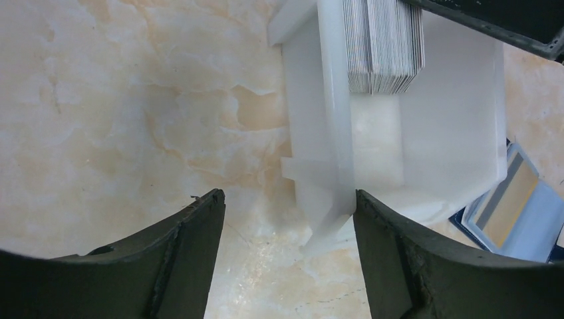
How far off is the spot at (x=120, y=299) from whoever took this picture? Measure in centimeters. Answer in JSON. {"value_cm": 5.9}
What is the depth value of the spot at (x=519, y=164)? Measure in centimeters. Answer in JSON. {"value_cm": 28.0}
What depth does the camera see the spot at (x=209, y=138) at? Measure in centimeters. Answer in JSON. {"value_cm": 18.5}
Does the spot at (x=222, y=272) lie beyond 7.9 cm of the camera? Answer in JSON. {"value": true}
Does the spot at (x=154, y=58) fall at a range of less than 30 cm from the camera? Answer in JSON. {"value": true}
